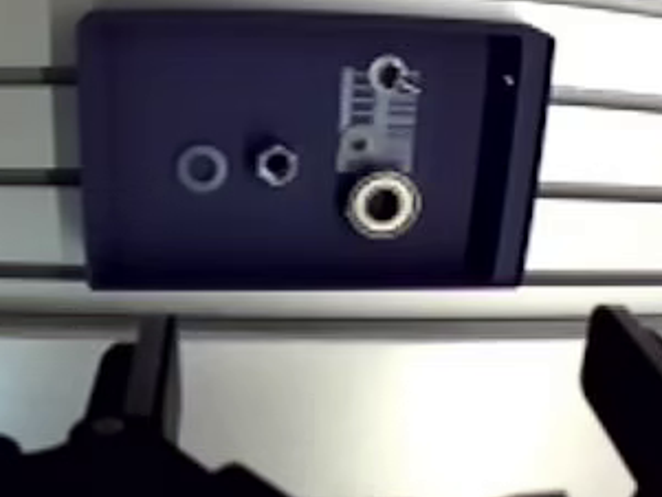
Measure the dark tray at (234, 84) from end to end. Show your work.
True size: about 20.7 cm
Opposite edges: (82, 150), (537, 150)
Apparent size = 537 - 82 = 455 px
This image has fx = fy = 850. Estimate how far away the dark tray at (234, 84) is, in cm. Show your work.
Depth = focal length * true size / apparent size = 850 * 20.7 / 455 = 38.7 cm
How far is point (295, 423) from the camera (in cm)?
45.1
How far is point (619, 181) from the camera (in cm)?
41.1
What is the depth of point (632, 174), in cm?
41.0
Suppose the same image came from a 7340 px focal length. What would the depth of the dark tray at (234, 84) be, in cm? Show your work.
Depth = focal length * true size / apparent size = 7340 * 20.7 / 455 = 333.9 cm
